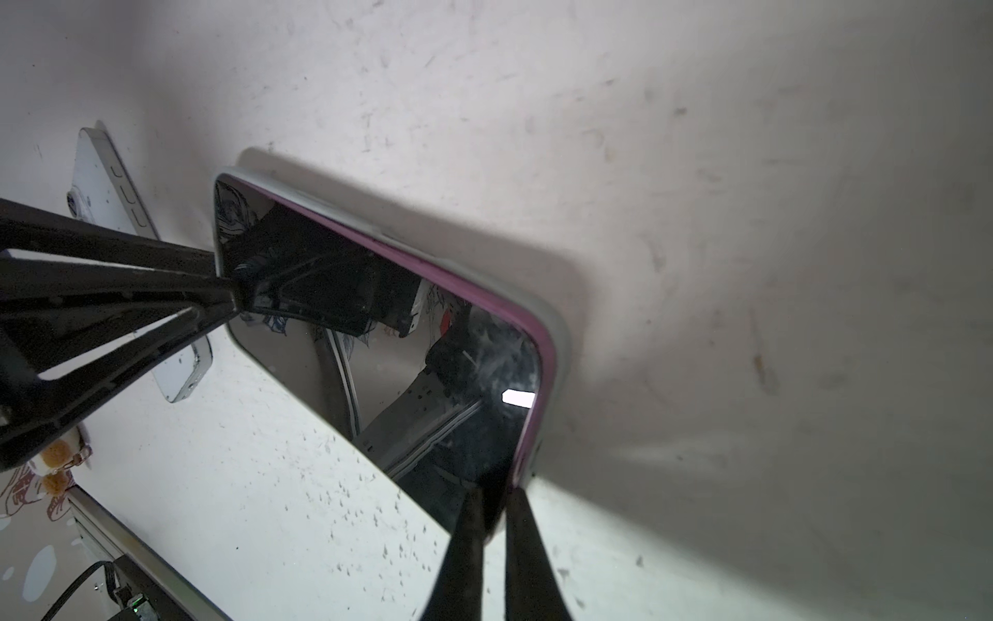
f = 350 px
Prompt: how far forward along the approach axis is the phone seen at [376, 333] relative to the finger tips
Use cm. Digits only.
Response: 3.7

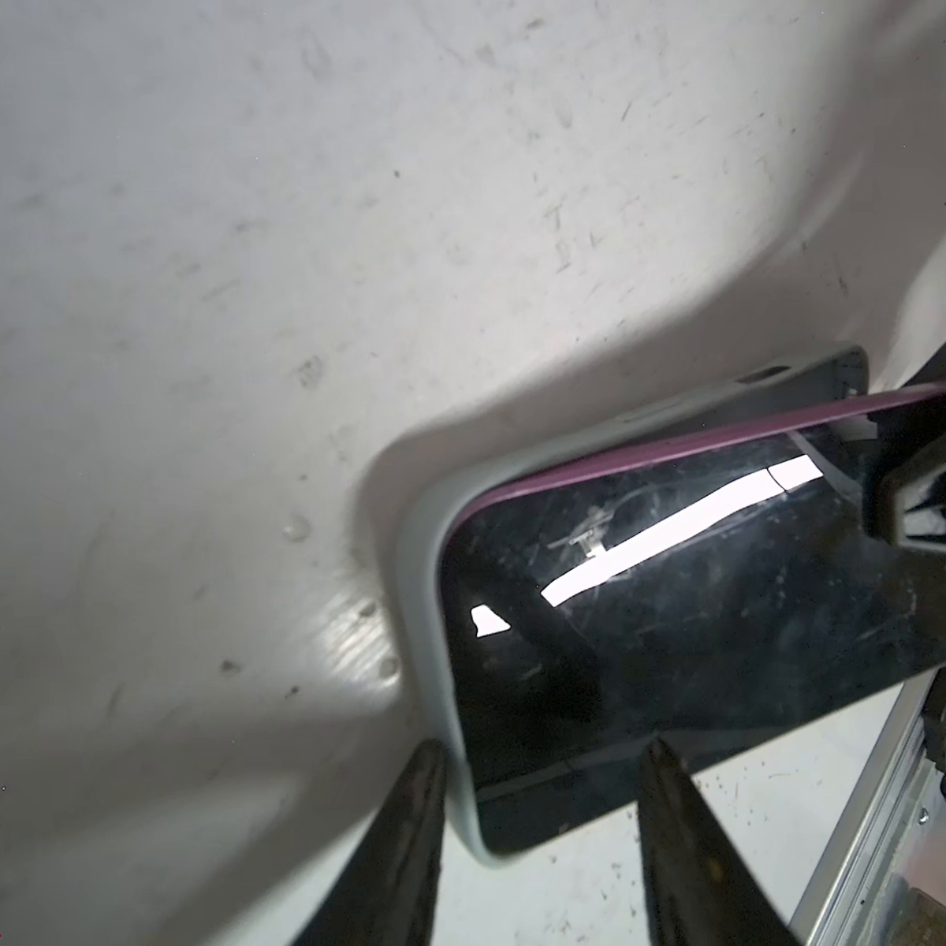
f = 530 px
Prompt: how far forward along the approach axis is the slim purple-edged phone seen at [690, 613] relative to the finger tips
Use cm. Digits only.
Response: 2.7

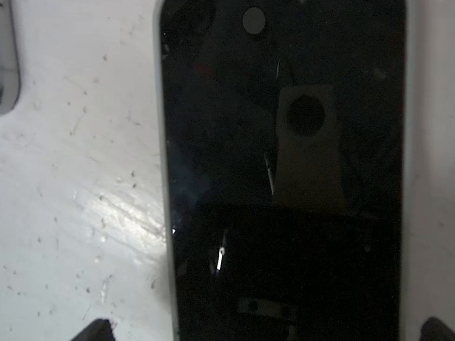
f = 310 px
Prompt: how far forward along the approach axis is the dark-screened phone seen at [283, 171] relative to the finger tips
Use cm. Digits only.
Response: 2.1

